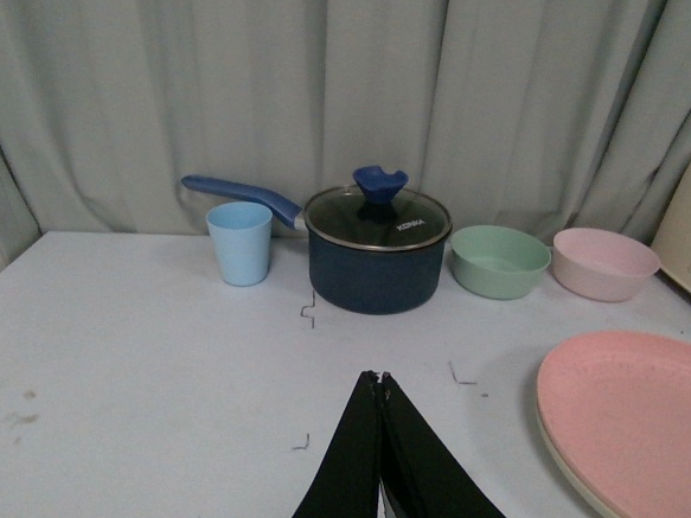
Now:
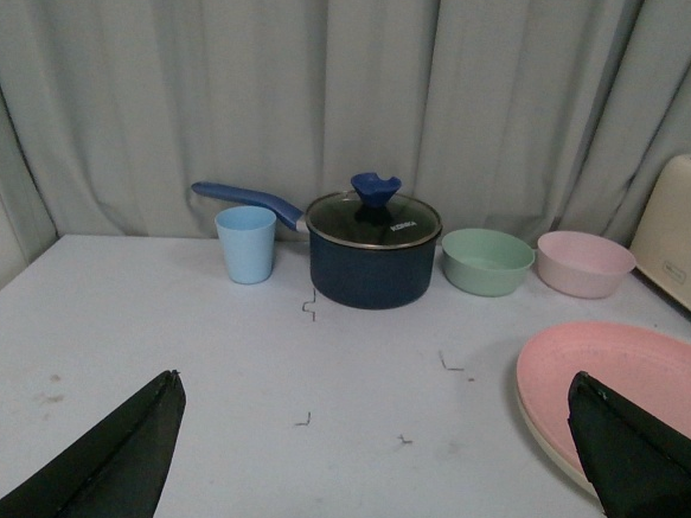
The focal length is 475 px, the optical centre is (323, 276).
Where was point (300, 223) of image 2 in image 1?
[298, 220]
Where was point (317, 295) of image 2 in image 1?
[316, 299]
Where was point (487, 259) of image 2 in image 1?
[499, 258]
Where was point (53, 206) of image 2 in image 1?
[34, 202]
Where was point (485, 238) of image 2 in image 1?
[496, 236]
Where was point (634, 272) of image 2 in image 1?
[658, 274]
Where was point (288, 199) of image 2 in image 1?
[285, 194]
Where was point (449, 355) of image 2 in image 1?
[460, 366]
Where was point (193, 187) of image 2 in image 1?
[183, 182]
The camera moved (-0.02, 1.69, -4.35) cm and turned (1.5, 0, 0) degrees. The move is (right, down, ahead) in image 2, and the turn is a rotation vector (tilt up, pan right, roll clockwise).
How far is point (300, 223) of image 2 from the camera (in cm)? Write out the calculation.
In image 1: (298, 220)
Lens distortion: small
Corrected for the turn = (298, 220) rotated by (-1.5, 0, 0) degrees = (298, 233)
Parallax in y = 233 − 223 = 10 px
Pixels from centre = 233 − 276 = -43 px
Depth = (focal length × move down − pixels from centre × move ahead) / parallax = (475 × 1.69 − (-43) × (-4.35)) / 10 = (802.75 − 187.05) / 10 = 615.7 / 10 = 61.6 cm
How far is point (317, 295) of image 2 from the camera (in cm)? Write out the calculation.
In image 1: (316, 299)
Lens distortion: small
Corrected for the turn = (316, 299) rotated by (-1.5, 0, 0) degrees = (316, 311)
Parallax in y = 311 − 295 = 16 px
Pixels from centre = 311 − 276 = 35 px
Depth = (focal length × move down − pixels from centre × move ahead) / parallax = (475 × 1.69 − 35 × (-4.35)) / 16 = (802.75 − (-152.25)) / 16 = 955 / 16 = 59.7 cm
